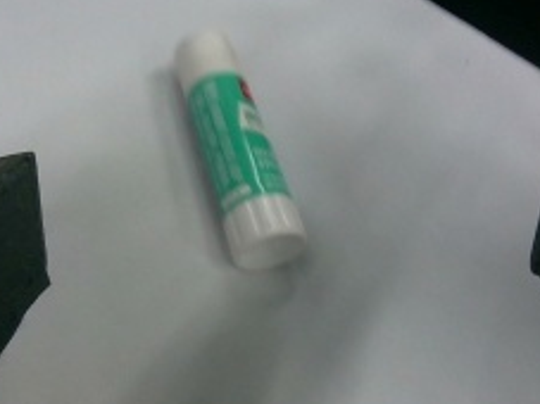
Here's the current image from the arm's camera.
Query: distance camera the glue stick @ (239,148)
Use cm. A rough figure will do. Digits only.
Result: 17
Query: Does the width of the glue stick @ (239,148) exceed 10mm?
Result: yes
